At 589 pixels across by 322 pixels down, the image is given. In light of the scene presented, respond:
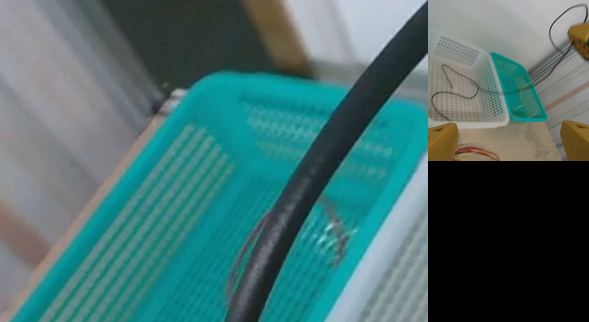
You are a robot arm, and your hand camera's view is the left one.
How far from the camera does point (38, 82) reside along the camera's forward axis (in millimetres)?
779

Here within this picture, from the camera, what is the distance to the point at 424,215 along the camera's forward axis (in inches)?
18.23

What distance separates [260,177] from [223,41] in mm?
1800

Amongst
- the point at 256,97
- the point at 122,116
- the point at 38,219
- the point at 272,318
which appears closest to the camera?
the point at 272,318

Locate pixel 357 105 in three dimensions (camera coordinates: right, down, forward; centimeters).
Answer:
(1.5, -0.6, 6.6)

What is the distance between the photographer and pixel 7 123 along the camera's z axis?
0.76 m

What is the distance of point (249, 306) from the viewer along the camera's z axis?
6.9cm

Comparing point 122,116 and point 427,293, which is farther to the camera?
point 122,116

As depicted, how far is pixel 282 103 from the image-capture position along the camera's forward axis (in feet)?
2.01

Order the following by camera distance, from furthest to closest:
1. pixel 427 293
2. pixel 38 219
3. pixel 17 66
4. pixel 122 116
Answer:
pixel 122 116
pixel 38 219
pixel 17 66
pixel 427 293

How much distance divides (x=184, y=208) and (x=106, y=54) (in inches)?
10.56

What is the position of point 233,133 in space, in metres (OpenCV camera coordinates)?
(0.021, -0.029, 0.673)

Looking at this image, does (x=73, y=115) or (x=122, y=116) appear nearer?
(x=73, y=115)

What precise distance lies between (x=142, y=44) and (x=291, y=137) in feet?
6.95

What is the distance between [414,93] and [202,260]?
0.29 meters

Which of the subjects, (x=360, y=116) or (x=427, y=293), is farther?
(x=427, y=293)

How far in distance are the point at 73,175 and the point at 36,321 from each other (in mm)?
311

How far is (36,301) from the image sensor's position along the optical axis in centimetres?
56.0

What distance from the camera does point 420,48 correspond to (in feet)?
0.22

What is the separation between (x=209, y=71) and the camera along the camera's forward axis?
7.691ft

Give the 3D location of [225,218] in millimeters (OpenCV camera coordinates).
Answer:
(12, 59, 663)

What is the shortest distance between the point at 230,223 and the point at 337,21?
23.8 cm

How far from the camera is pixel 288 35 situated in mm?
724
